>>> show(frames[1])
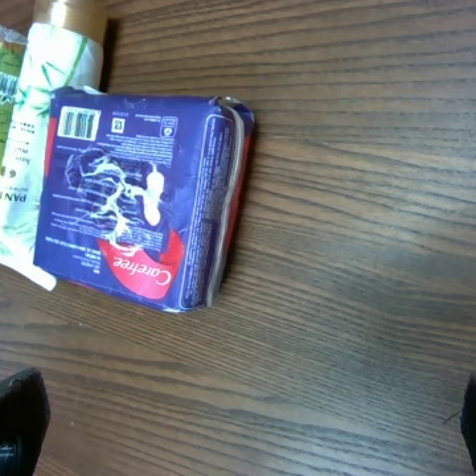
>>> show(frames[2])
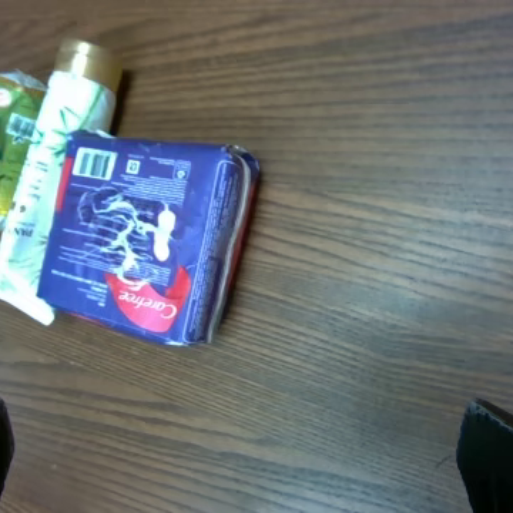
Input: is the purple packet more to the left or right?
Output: left
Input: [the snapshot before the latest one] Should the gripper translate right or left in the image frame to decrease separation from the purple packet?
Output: left
